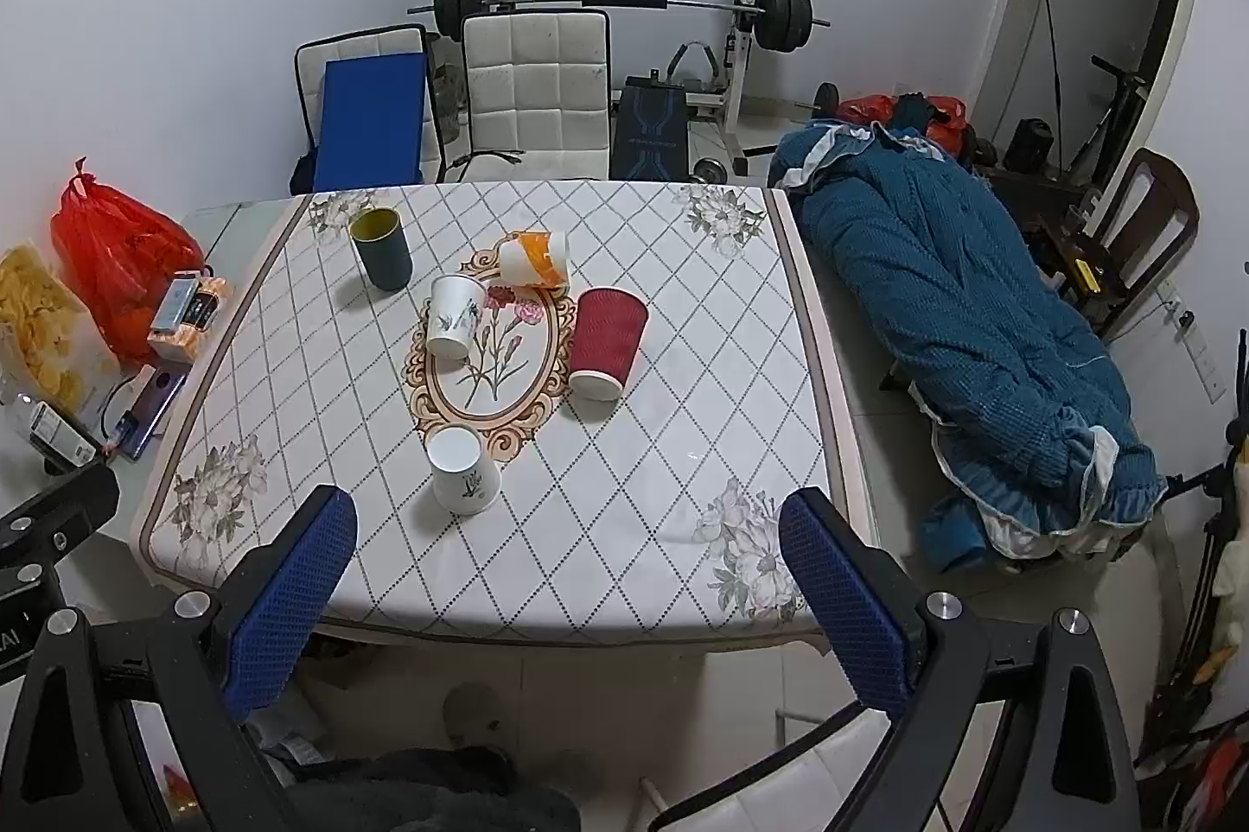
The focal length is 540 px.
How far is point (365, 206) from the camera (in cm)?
87.5
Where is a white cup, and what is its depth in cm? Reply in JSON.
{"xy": [466, 480], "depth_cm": 49.1}
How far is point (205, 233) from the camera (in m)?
0.875
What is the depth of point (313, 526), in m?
0.103
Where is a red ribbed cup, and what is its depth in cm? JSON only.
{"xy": [610, 320], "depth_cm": 60.4}
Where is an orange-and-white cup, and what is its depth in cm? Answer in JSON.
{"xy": [533, 258], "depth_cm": 68.4}
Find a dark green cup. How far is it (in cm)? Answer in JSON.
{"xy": [379, 238], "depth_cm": 65.9}
